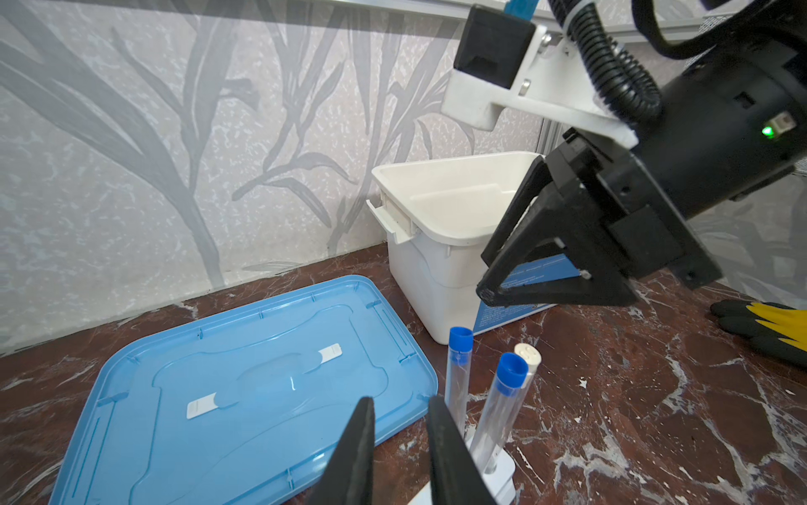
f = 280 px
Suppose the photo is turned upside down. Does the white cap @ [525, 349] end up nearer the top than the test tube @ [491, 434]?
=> no
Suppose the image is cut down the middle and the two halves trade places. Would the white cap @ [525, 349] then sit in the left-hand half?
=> yes
